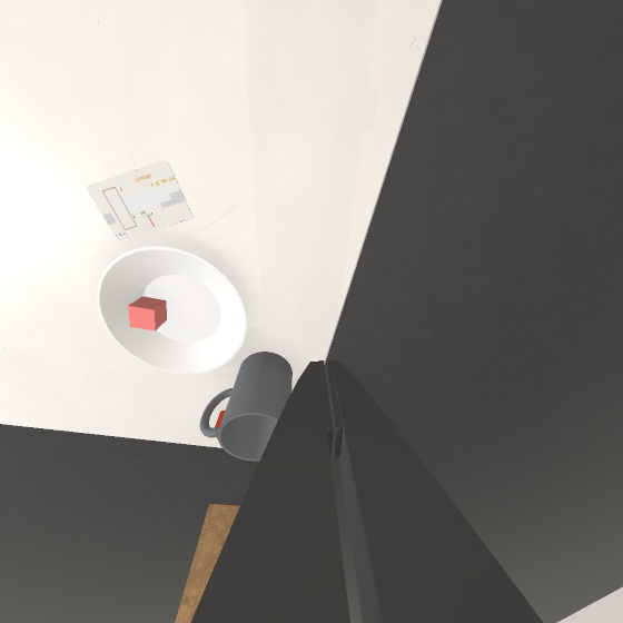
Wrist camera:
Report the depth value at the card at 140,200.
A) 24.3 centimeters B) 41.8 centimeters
A)
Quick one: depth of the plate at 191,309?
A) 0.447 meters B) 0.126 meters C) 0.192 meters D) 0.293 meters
D)
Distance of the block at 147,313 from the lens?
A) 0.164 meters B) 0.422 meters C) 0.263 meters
C)
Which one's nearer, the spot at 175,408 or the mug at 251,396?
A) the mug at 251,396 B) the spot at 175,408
A)
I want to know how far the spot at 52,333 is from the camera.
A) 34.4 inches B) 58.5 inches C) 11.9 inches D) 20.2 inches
C)
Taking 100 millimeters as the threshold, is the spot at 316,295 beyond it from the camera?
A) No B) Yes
B)
